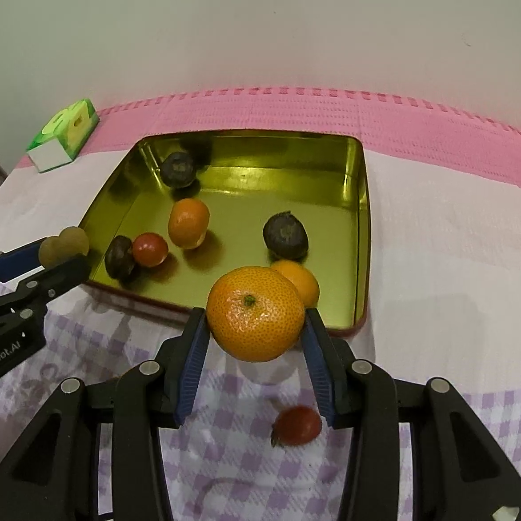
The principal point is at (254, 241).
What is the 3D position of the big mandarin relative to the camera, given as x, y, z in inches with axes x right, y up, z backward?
(0.0, -1.1, -3.9)
